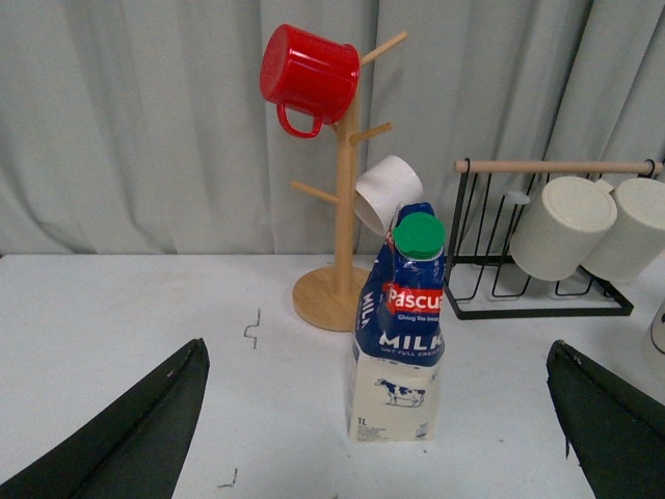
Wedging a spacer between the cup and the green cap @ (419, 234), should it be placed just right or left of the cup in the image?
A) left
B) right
B)
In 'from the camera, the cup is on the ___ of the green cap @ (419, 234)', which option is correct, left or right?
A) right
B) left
B)
